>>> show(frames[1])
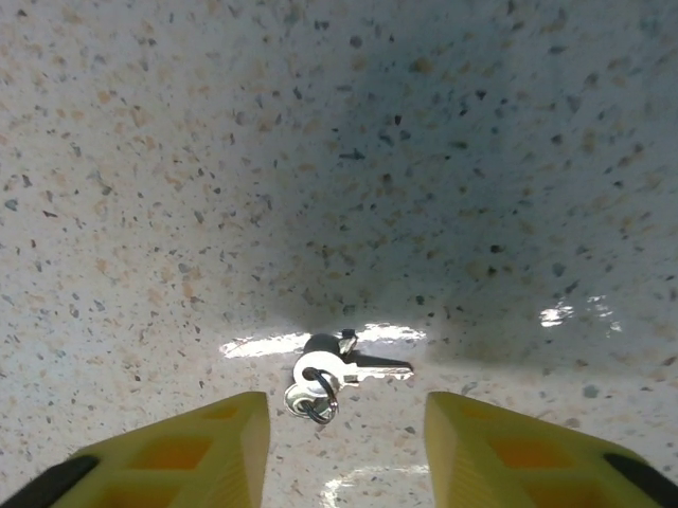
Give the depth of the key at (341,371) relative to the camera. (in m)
0.110 meters
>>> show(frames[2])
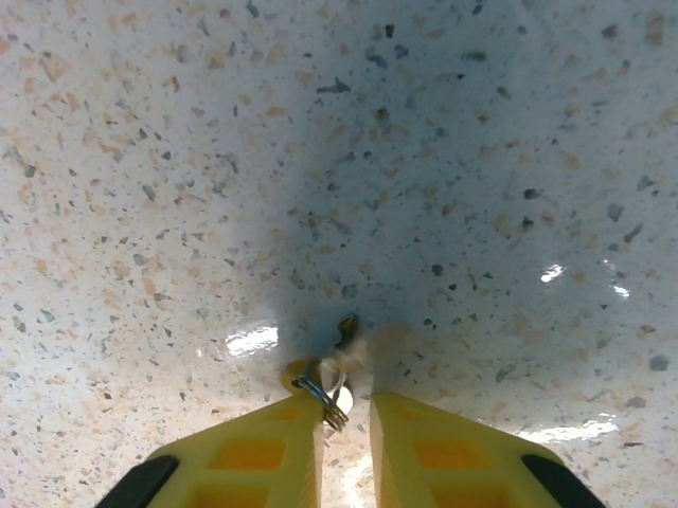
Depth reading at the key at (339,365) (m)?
0.092 meters
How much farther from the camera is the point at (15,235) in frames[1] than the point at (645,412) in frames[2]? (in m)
0.033 meters
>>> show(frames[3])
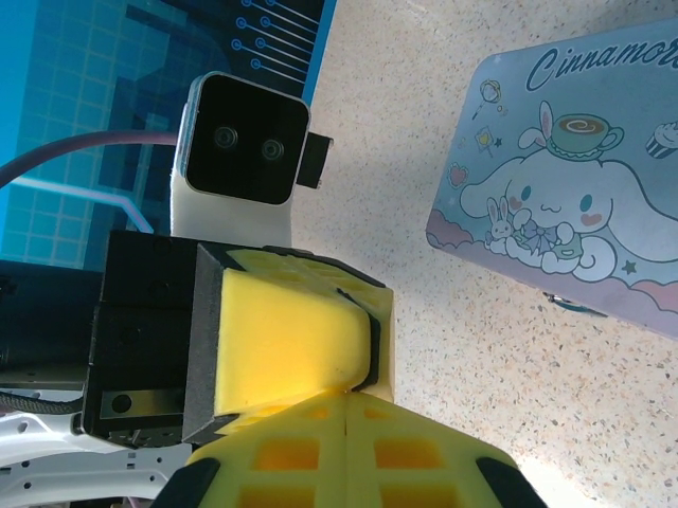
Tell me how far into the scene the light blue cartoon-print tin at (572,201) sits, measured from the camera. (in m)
0.201 meters
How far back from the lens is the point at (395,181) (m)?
0.462 meters
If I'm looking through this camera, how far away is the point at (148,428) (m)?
0.140 meters
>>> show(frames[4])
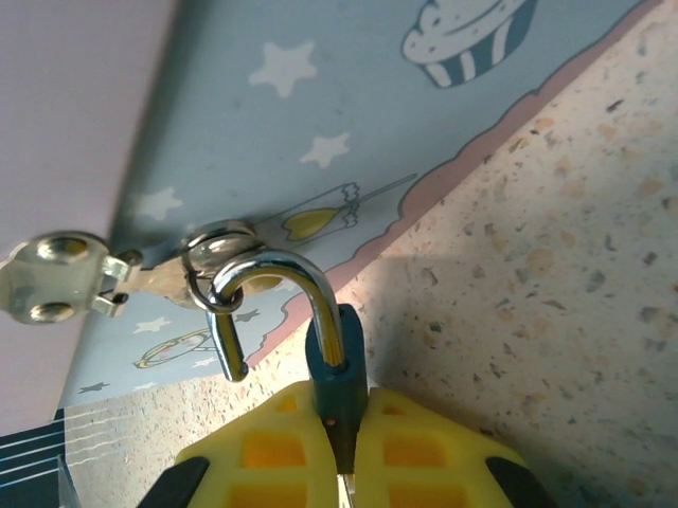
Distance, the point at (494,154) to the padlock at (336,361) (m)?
0.048 meters
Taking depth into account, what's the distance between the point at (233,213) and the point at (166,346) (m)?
0.050 meters
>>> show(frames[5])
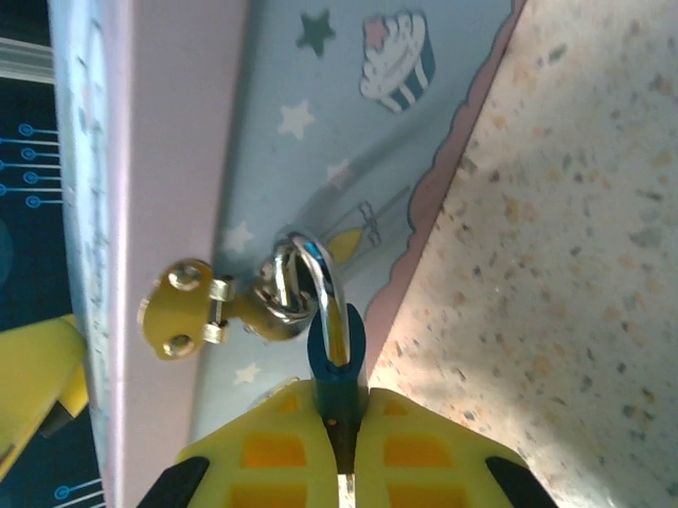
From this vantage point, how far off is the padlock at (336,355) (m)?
0.076 meters
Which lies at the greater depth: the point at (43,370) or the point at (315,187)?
the point at (43,370)
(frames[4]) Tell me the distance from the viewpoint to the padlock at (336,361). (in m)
0.076 meters
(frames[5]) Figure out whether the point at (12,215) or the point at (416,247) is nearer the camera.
the point at (416,247)
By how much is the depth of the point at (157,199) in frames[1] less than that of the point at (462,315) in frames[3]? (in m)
0.241 meters
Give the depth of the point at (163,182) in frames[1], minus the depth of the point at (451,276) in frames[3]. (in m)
-0.263 meters
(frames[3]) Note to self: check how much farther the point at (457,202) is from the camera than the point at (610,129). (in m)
0.079 meters
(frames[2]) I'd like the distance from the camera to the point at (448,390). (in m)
0.090 meters
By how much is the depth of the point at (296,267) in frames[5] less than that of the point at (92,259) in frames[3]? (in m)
0.610 meters
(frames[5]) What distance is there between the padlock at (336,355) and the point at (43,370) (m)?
0.105 meters
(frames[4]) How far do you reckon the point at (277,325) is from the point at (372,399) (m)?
0.041 meters
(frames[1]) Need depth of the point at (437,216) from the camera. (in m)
0.093 meters
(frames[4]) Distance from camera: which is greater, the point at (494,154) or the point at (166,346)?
the point at (166,346)
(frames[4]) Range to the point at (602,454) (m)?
0.063 meters
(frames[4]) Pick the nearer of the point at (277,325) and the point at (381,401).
the point at (381,401)
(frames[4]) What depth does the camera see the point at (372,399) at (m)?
0.084 meters
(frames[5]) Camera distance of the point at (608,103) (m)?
0.074 meters
